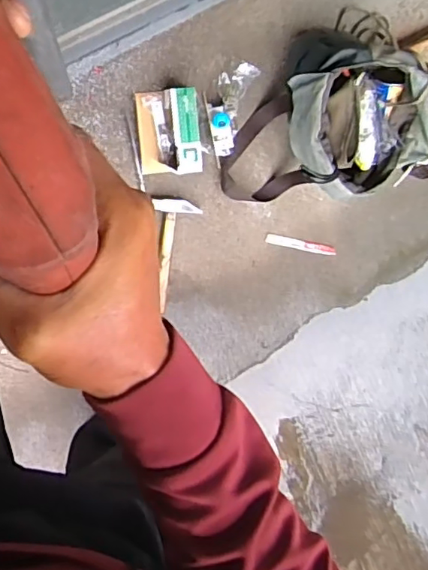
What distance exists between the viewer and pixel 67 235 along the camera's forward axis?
0.569 ft

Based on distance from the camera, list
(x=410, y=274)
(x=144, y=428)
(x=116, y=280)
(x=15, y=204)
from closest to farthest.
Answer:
1. (x=15, y=204)
2. (x=116, y=280)
3. (x=144, y=428)
4. (x=410, y=274)

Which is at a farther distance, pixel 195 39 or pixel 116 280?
pixel 195 39

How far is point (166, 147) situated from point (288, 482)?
0.789m

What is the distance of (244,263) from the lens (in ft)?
3.943

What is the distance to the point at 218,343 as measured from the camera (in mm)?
1239

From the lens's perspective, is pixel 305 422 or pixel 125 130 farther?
pixel 305 422

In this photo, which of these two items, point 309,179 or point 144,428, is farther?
point 309,179

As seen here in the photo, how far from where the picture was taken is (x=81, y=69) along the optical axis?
98.3 cm

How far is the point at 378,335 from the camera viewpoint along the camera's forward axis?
4.161ft

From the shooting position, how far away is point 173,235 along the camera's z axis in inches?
43.99

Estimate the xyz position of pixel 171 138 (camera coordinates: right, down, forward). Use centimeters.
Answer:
(-8.1, -28.1, 103.4)

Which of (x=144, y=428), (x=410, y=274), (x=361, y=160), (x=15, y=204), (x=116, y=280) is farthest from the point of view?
(x=410, y=274)

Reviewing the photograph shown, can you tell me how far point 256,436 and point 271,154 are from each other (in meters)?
0.874

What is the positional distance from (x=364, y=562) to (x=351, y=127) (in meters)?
0.922

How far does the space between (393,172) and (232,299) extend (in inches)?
16.70

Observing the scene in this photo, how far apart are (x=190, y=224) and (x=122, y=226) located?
920 millimetres

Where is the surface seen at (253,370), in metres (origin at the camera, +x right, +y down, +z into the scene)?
(0.087, 0.191, 1.285)

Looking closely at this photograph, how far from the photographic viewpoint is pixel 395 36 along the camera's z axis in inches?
40.52

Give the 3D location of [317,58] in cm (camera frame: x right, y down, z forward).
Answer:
(18.3, -40.2, 96.3)

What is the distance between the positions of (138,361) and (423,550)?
1217 mm

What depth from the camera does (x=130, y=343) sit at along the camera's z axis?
0.246 m

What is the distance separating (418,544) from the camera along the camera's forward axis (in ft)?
4.113
